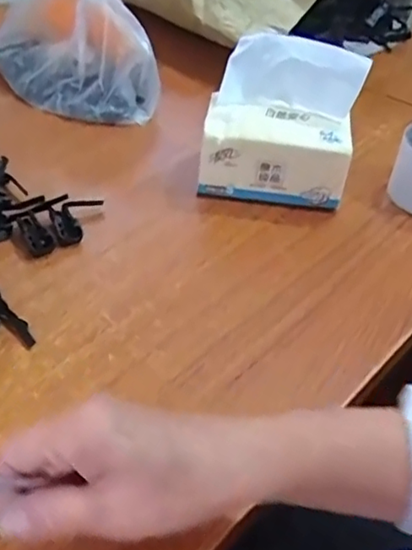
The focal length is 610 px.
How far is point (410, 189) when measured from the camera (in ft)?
1.896

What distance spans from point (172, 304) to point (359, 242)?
18.2cm

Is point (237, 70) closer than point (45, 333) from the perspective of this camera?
No

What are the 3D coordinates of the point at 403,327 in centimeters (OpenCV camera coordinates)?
(14.9, 3.9, 47.6)

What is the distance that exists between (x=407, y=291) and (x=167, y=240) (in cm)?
20.1

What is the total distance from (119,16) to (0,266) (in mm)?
313

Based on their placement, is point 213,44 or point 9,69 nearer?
point 9,69

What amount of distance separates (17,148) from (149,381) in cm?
31.1

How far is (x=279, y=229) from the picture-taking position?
552 millimetres

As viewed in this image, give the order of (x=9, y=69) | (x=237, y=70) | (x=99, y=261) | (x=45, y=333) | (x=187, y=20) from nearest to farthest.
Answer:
(x=45, y=333)
(x=99, y=261)
(x=237, y=70)
(x=9, y=69)
(x=187, y=20)

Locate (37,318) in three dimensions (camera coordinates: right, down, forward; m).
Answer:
(-0.125, 0.032, 0.447)

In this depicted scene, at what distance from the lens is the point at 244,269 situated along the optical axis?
0.512 m

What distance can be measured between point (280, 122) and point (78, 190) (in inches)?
7.81

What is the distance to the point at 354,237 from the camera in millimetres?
547

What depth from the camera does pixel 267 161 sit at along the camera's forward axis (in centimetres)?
54.4

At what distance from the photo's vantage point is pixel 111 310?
46.4cm

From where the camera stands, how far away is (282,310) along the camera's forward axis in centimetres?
47.9

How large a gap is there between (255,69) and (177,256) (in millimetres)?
184

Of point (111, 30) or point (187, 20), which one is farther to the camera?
point (187, 20)

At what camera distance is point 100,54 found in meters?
0.644

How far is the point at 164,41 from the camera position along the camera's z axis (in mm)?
818

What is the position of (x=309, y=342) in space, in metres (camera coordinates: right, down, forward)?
(0.075, 0.049, 0.455)

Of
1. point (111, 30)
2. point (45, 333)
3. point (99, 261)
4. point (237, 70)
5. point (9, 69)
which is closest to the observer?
point (45, 333)
